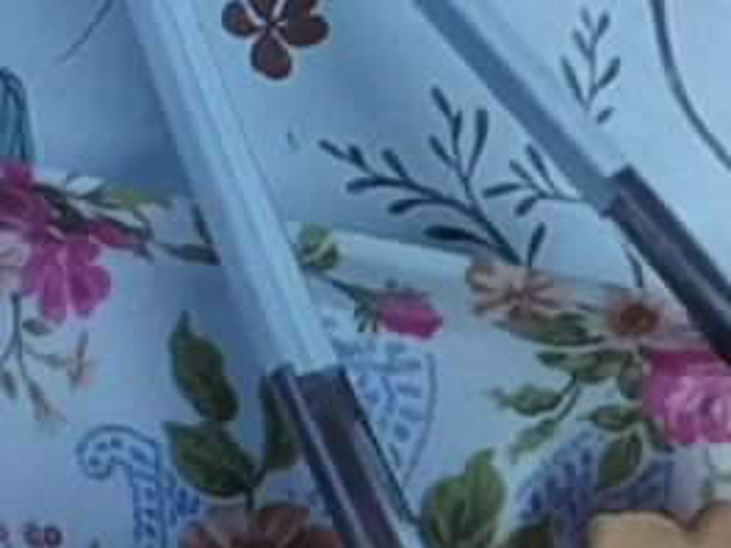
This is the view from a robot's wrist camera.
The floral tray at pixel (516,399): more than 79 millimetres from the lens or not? yes
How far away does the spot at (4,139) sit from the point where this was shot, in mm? 146
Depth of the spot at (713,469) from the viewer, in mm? 129
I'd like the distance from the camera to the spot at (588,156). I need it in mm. 111
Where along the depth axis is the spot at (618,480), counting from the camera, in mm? 131
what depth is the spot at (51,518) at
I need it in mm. 141
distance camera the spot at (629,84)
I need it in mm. 134
